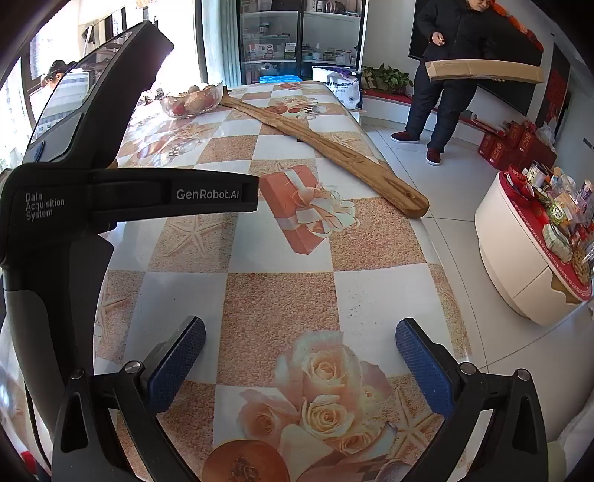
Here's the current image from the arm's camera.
What distance separates point 268,312 from the camera in mm?
120 millimetres.
How far from the camera would you say point 254,243 is in mm?
149 millimetres.
What is the depth value of point 209,330 in mm?
112 millimetres.
Depth of point 472,171 from the viewer in mm?
1406 millimetres.
From this vantage point, how far off is point 332,272 in mm?
135 millimetres.
